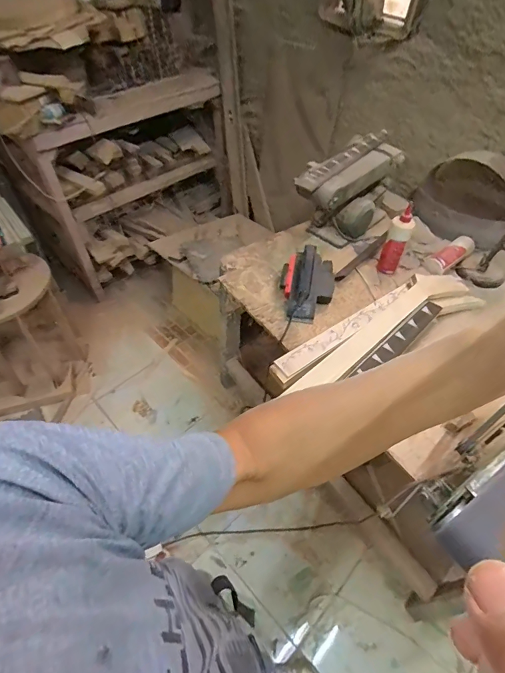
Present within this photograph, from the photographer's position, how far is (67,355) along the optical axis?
1643 millimetres

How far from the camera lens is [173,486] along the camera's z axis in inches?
10.68

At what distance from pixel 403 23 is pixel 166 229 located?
134.8 cm

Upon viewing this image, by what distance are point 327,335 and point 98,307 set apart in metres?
1.477

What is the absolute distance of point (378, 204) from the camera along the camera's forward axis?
137.9cm

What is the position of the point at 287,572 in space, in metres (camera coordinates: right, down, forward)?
(0.118, 0.798, 1.266)

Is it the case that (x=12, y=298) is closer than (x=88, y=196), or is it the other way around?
(x=12, y=298)

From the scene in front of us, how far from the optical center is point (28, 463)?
20.9cm

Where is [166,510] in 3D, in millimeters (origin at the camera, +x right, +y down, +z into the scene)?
(-61, 123, 266)

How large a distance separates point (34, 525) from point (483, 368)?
0.304 meters

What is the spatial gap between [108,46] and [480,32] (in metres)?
1.365

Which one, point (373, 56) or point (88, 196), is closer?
point (373, 56)

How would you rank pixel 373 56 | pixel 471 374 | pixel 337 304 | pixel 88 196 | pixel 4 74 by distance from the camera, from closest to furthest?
1. pixel 471 374
2. pixel 337 304
3. pixel 4 74
4. pixel 373 56
5. pixel 88 196

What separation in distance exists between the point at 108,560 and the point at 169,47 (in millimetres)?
1994

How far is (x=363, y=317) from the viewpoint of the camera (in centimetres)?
101.4

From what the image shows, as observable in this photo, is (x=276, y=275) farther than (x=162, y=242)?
No

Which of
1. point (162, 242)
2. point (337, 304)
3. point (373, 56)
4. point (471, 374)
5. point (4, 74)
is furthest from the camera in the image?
point (162, 242)

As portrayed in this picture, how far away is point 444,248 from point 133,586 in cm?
131.9

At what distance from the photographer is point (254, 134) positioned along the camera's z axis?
202.4 cm

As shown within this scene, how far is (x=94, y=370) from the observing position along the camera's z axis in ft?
5.537

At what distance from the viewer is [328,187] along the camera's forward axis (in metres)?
1.048

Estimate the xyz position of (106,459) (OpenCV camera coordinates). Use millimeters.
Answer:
(-100, 84, 256)

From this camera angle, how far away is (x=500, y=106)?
1.235 m
